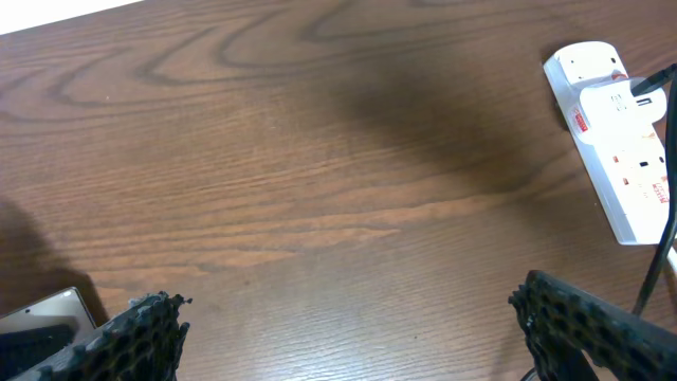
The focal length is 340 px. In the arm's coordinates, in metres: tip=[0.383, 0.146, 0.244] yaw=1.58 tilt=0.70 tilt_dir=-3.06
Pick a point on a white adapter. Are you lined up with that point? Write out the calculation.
White adapter: at (609, 116)
Spot straight below the gripper: (353, 292)
Offset right in the image ~ 0.231 m
Offset up in the image ~ 0.151 m
Image right, in the arm's axes = (cos(yaw), sin(yaw)) = (cos(1.58), sin(1.58)) = (-0.009, 1.000)
Image up, in the arm's axes = (-sin(yaw), cos(yaw)) = (-1.000, -0.009)
Move = offset right * image right + offset up * image up = 0.231 * (-0.009, 1.000) + 0.151 * (-1.000, -0.009) = (-0.153, 0.230) m
New position = tip + move = (0.383, 0.146) + (-0.153, 0.230) = (0.230, 0.376) m
Distance to move = sqrt((-0.153)**2 + 0.230**2) = 0.276 m
Lined up (within 0.02 m)? 0.276 >= 0.02, so no
